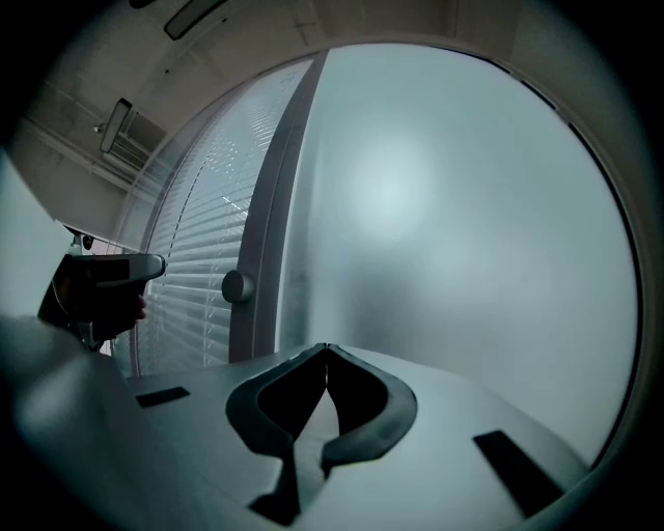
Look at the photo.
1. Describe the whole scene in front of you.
A large frosted panel fills the right side, next to a dark frame with a round knob on it. To the left are slatted blinds behind glass and a black device, with a pale ceiling and light fixtures above. Your dark gripper fingers are at the bottom of the view.
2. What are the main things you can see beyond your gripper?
Frosted panel, window blinds, round knob, black device, ceiling lights
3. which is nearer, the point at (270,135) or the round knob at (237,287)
The round knob at (237,287).
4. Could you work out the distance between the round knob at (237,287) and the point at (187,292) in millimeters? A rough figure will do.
168 mm.
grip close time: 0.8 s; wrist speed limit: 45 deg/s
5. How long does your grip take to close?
0.8 s
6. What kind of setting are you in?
You are indoors, facing a frosted panel beside a glass section with blinds.
